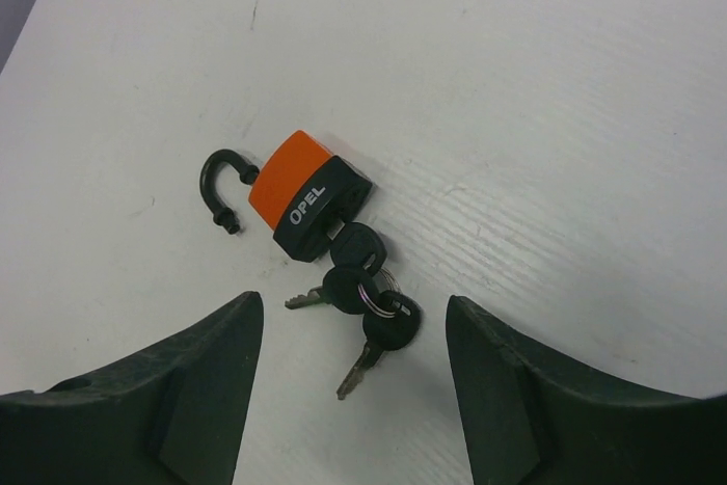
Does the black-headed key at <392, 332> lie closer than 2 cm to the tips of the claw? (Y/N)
N
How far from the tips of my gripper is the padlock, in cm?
5.3
